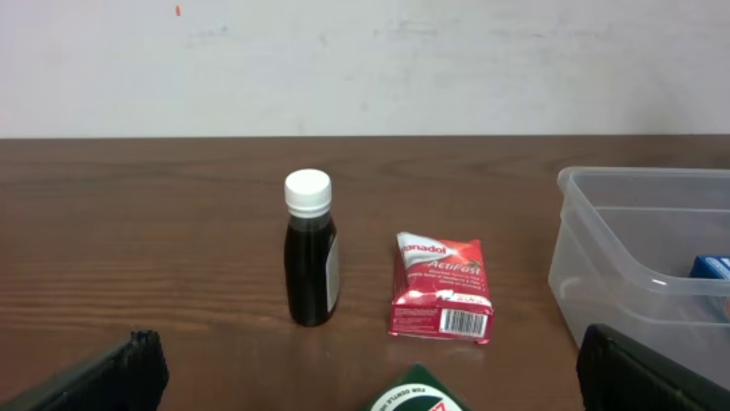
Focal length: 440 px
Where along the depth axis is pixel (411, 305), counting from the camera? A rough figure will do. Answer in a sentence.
The z-distance from the camera to pixel (411, 305) is 30cm.
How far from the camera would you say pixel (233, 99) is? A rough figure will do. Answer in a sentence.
From where the picture was taken, pixel (233, 99) is about 58cm away.
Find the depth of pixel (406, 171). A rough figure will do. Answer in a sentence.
The camera is separated from pixel (406, 171) by 53cm.
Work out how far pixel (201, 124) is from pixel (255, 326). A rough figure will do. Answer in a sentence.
Pixel (255, 326) lies at a distance from pixel (201, 124) of about 37cm.
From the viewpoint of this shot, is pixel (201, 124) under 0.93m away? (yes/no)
Yes.
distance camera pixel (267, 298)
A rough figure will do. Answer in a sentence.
Pixel (267, 298) lies at roughly 35cm from the camera.
